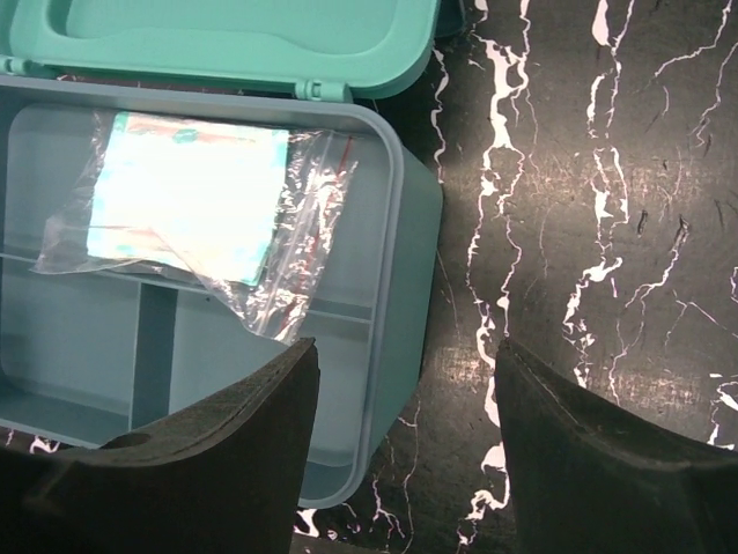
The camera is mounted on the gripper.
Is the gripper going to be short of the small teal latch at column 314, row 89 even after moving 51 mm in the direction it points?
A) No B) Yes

B)

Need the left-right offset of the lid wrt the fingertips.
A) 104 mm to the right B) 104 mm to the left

B)

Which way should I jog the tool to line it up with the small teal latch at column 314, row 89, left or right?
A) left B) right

A)

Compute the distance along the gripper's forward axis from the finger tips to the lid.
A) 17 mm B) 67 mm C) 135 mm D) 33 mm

C)

